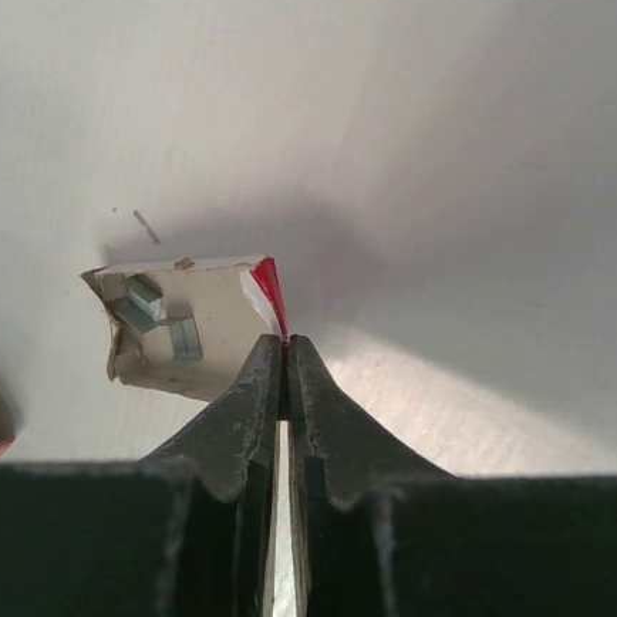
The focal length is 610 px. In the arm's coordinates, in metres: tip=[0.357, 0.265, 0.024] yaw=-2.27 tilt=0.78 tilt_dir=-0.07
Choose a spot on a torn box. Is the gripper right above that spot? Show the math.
Torn box: pixel (191, 310)
Going straight down, the gripper lands at: (314, 326)
Gap right in the picture ~ -0.033 m
Gap up in the picture ~ 0.001 m
Picture right, in the arm's axes = (cos(yaw), sin(yaw)) = (cos(-2.27), sin(-2.27)) = (-0.644, -0.765)
Picture up, in the arm's axes = (-sin(yaw), cos(yaw)) = (0.765, -0.644)
Move = gap right * picture right + gap up * picture up = -0.033 * (-0.644, -0.765) + 0.001 * (0.765, -0.644) = (0.022, 0.025) m
Goal = tip + move = (0.357, 0.265) + (0.022, 0.025) = (0.379, 0.290) m
Distance to move = sqrt(0.022**2 + 0.025**2) = 0.033 m
Lined up (within 0.02 m)? 0.033 >= 0.02, so no
